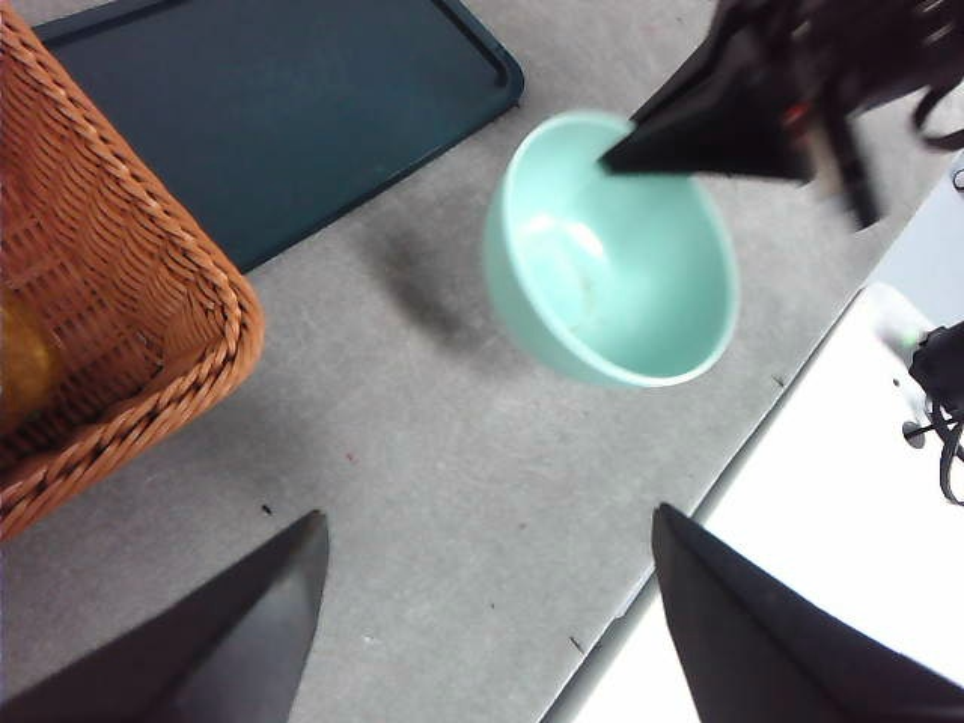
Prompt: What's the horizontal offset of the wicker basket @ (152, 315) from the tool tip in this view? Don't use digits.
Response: left: fifteen centimetres

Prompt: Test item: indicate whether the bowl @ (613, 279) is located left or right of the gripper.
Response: right

